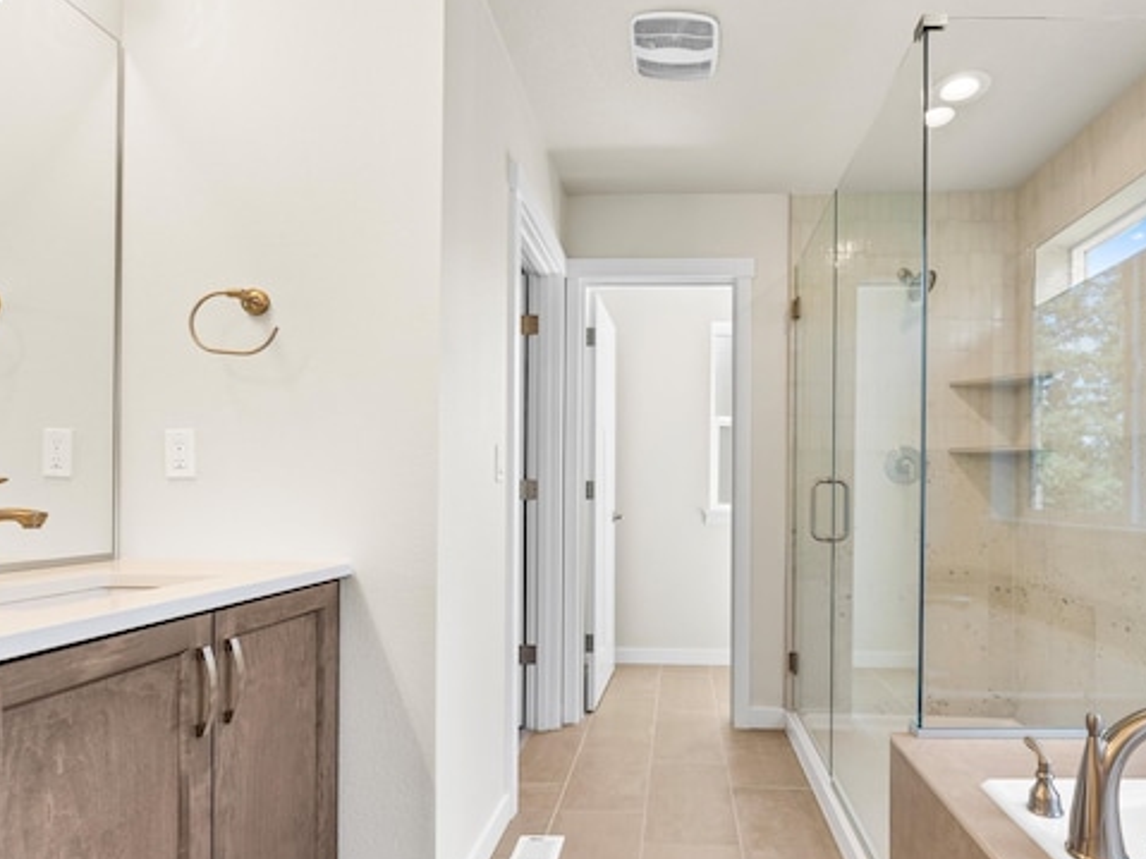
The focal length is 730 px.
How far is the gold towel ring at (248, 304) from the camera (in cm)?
164.1
